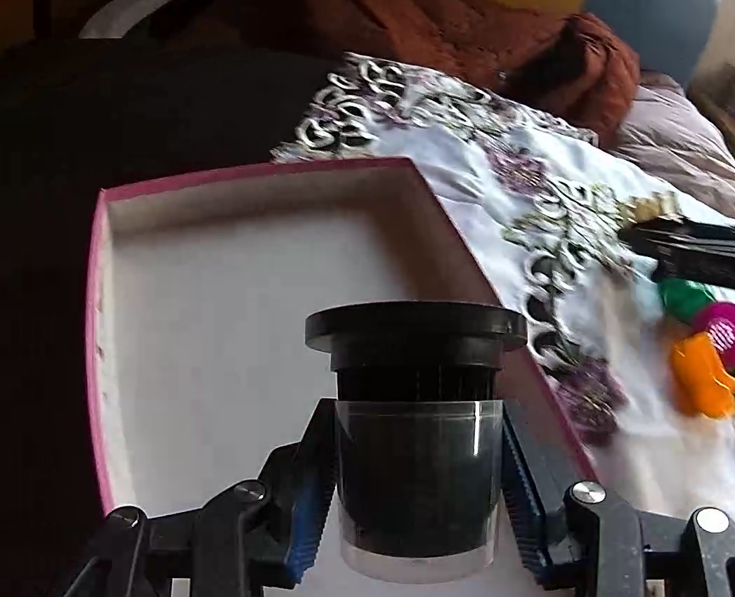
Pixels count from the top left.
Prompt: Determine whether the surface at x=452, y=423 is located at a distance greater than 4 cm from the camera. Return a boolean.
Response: true

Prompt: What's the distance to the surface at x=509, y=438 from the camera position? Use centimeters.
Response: approximately 9.5 cm

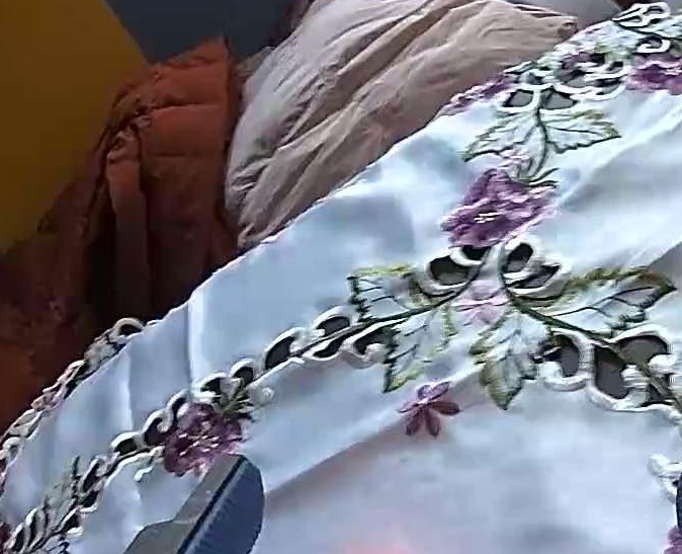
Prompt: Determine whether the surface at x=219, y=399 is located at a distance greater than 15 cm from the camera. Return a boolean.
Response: true

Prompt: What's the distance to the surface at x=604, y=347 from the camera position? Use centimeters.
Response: approximately 23.9 cm

